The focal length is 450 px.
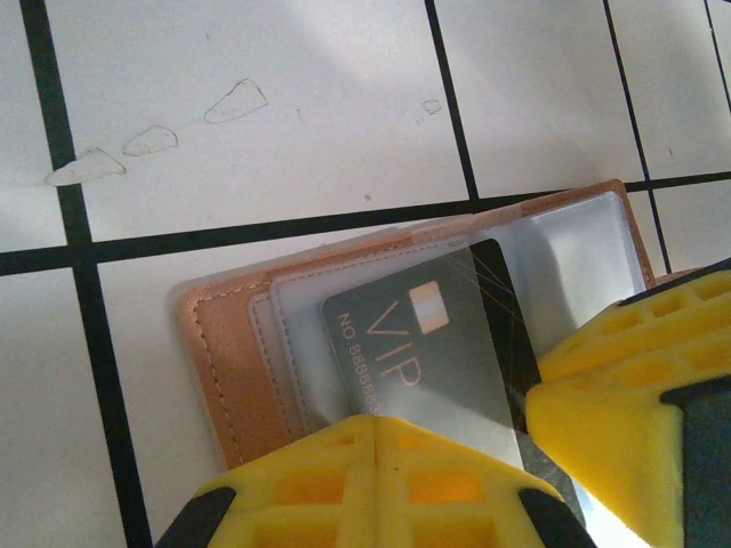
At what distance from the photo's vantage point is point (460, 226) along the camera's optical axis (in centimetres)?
12.3

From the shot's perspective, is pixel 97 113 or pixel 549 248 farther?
pixel 549 248

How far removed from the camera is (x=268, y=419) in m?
0.091

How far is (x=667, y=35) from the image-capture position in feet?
0.687

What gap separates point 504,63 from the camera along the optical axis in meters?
0.148

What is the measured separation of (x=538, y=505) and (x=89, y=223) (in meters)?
0.087

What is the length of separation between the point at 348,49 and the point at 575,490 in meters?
0.135

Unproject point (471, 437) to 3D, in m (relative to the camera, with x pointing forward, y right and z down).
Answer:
(0.110, 0.026, 0.039)

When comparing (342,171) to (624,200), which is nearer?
(342,171)

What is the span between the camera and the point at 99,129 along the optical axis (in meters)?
0.085

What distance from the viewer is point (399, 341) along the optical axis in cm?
10.4

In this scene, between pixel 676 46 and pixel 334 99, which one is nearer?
pixel 334 99

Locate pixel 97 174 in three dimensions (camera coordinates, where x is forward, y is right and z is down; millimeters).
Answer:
(84, -50, -19)

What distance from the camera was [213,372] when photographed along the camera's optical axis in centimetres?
8.8

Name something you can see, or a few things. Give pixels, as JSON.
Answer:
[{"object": "clear sleeve", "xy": [423, 344]}]

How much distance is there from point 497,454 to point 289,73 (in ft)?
0.350

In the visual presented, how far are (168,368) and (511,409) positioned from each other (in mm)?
83

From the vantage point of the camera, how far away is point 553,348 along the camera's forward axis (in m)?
0.136
